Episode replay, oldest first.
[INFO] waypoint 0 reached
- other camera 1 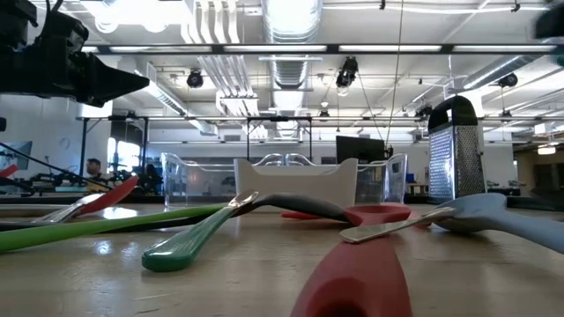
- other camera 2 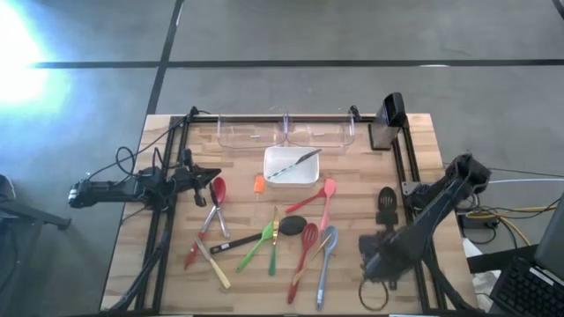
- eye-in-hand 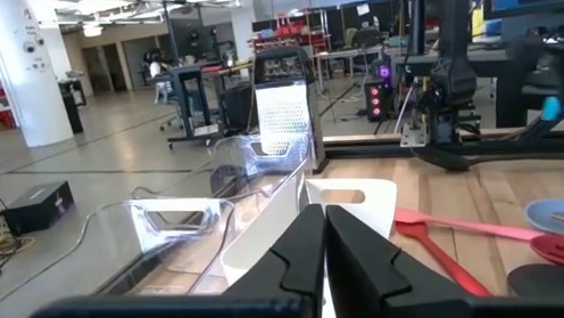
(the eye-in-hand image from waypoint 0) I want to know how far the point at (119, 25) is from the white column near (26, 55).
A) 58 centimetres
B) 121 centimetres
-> B
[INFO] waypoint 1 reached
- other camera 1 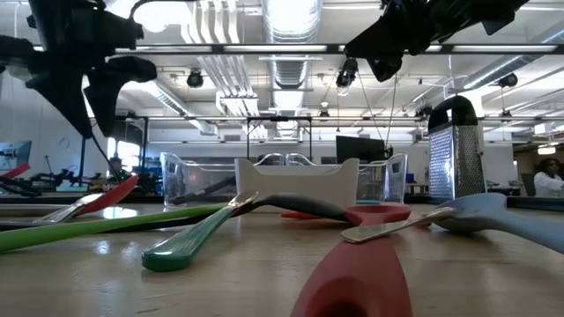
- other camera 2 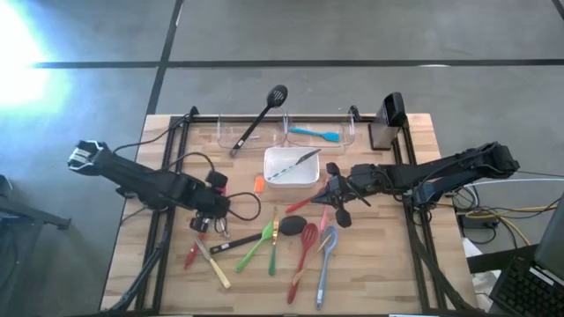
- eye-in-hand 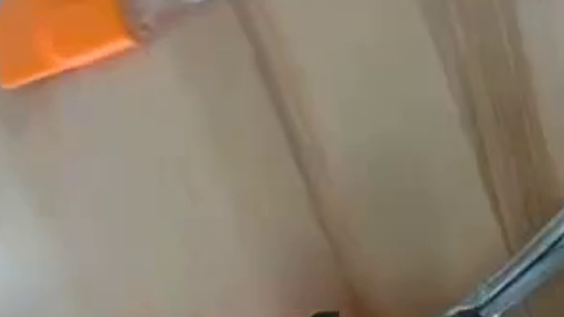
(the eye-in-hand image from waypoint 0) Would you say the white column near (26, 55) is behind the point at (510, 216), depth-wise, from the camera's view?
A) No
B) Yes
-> B
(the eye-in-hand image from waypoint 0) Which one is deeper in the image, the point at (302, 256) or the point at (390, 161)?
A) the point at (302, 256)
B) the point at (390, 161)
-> B
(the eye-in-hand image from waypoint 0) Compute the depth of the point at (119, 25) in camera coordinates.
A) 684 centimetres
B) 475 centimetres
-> B
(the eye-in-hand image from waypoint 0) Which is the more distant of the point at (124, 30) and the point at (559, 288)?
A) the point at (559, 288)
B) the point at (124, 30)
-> B
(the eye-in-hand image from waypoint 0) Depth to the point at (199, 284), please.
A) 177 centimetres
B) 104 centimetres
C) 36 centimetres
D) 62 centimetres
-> C
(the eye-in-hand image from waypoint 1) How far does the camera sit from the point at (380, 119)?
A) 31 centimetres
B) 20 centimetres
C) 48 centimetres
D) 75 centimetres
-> B
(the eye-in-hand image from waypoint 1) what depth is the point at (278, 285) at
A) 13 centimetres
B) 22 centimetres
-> B
